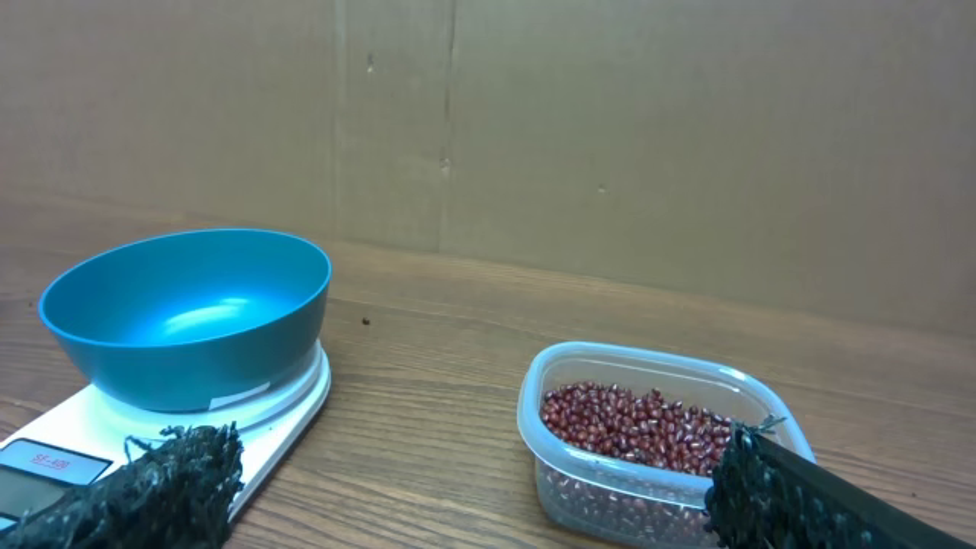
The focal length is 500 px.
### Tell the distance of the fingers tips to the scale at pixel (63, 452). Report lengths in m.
0.319m.

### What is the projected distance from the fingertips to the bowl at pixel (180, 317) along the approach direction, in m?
0.253m.

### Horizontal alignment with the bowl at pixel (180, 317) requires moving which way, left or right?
Left.

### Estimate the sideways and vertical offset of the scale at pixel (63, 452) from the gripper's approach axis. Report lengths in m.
Left 0.247m / down 0.144m.

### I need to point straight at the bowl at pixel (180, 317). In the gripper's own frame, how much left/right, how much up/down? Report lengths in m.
Left 0.233m / down 0.116m.

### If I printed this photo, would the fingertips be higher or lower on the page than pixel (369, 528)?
Higher.

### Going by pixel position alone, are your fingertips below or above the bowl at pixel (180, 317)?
Below.

